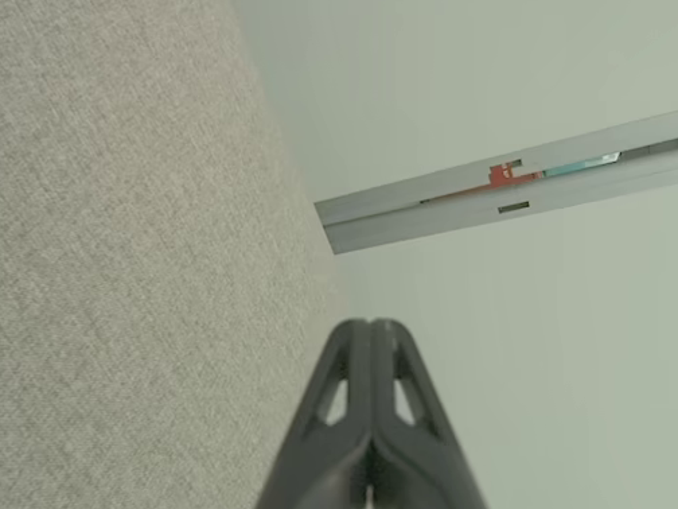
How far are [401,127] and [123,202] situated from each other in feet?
1.744

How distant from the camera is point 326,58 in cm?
71.6

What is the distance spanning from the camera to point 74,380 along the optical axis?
0.654 feet

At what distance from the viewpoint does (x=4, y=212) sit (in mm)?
191

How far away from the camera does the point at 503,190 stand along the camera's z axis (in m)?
0.755

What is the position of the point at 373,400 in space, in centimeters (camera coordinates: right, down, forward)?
(0.4, 1.8, 8.1)

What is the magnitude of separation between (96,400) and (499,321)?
693mm

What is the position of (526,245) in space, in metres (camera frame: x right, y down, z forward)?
(0.225, -0.011, 0.782)

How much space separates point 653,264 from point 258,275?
23.68 inches

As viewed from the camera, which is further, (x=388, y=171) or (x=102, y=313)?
(x=388, y=171)

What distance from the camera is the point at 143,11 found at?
11.39 inches

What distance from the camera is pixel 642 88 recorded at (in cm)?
68.0

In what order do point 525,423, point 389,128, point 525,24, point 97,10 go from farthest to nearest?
1. point 525,423
2. point 389,128
3. point 525,24
4. point 97,10

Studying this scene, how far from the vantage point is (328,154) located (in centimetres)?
76.6

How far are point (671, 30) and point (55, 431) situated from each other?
0.676 meters

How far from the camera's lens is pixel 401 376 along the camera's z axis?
91 millimetres

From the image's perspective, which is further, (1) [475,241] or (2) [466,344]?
(2) [466,344]

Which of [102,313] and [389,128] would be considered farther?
[389,128]

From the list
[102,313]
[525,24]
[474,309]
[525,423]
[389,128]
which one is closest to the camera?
[102,313]

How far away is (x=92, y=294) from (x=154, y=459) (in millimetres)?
61

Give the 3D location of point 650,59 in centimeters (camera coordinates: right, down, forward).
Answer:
(31.4, -19.6, 66.7)

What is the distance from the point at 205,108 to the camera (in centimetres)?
32.2

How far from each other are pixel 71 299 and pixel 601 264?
0.698 metres
